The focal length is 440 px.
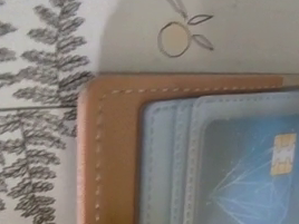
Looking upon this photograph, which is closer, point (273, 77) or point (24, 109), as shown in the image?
point (24, 109)

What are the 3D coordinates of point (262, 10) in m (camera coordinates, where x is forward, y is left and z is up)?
(0.114, -0.030, 0.026)

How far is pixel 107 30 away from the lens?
9.1 centimetres

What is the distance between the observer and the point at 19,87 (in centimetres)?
8.4

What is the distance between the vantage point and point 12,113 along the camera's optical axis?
0.275ft

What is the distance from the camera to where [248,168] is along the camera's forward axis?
0.352ft

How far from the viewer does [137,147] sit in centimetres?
9.3

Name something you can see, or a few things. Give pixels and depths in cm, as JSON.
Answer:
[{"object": "blue credit card", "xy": [271, 199], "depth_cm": 11.4}]

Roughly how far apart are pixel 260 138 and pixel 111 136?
40 mm

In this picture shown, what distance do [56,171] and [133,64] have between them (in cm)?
2.8

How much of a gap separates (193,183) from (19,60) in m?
0.045

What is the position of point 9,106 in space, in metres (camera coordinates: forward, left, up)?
(0.083, 0.025, 0.001)

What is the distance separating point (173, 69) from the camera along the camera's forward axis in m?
0.102

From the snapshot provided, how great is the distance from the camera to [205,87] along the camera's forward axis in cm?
10.2

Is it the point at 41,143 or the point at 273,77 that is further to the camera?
the point at 273,77

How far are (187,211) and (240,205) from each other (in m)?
0.016

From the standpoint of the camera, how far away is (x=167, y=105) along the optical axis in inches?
3.72

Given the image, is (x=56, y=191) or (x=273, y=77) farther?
(x=273, y=77)
